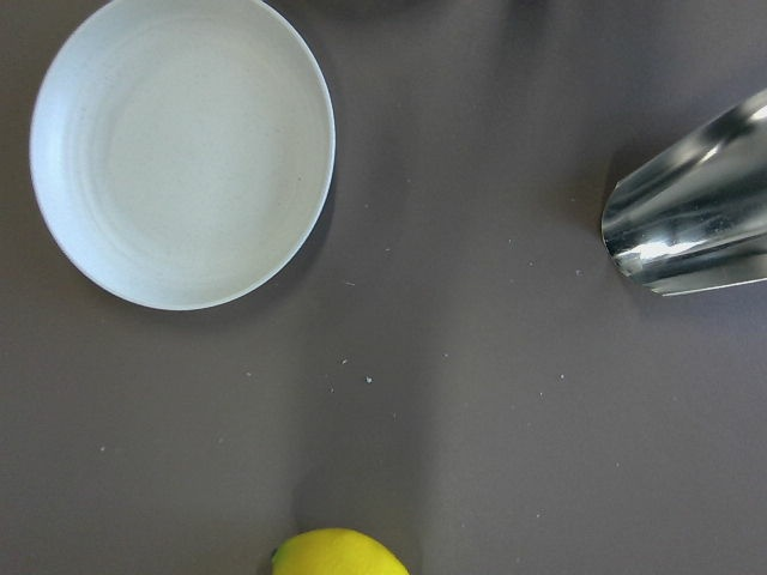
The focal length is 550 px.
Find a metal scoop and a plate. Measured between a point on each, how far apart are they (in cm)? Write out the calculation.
Metal scoop: at (689, 216), depth ≈ 30.7 cm
Plate: at (181, 150), depth ≈ 36.6 cm
Difference in the image plane ≈ 30.8 cm
Depth difference = 36.6 − 30.7 = 5.9 cm
Distance = √(difference in the image plane² + depth difference²) = √(30.8² + 5.9²) = 31.4 cm
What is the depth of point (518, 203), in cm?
33.7
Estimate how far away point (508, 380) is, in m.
0.343
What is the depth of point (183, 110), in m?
0.364
